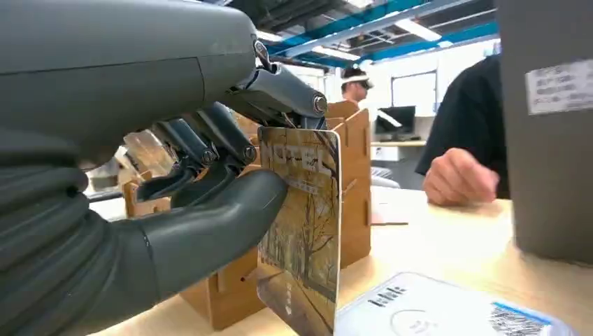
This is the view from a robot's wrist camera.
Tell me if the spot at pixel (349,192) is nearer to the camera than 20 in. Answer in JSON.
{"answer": true}
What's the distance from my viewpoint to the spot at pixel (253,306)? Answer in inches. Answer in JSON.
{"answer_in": 8.2}
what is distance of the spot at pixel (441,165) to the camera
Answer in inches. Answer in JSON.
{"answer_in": 17.3}
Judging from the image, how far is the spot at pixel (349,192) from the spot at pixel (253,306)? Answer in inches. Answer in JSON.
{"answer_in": 4.6}
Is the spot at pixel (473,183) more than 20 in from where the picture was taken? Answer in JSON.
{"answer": false}
